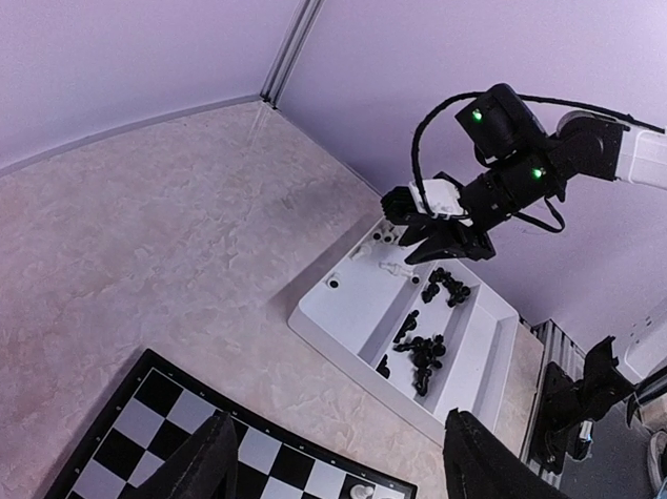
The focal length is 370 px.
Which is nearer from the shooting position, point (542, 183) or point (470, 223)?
point (542, 183)

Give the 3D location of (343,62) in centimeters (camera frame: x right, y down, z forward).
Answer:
(1.9, -35.0, 63.7)

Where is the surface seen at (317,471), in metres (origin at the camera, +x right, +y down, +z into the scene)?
(-0.014, 0.190, 0.280)

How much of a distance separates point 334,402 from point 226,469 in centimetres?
28.0

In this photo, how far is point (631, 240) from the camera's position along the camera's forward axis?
49.6 cm

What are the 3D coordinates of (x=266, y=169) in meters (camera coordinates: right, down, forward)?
(-0.100, -0.120, 0.544)

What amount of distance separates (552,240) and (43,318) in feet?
2.389

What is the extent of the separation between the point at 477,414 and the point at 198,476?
1.370 feet

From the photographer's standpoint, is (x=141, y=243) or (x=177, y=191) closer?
(x=141, y=243)

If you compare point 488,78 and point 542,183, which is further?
point 488,78

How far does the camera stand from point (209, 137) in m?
0.538

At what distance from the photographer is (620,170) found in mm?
277

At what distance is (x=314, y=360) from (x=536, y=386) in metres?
0.370

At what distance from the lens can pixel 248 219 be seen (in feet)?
1.517

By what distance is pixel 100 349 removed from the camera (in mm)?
278

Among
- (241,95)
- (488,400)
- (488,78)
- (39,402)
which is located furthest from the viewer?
(241,95)

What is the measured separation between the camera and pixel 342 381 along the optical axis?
370 mm

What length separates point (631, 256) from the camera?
505mm

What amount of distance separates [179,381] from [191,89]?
1.621 ft

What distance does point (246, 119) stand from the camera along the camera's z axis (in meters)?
0.614

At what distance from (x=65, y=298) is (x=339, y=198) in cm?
41.1

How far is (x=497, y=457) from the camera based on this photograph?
66 millimetres

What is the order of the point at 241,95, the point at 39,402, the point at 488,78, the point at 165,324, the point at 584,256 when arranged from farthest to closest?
the point at 241,95 > the point at 584,256 > the point at 488,78 > the point at 165,324 > the point at 39,402
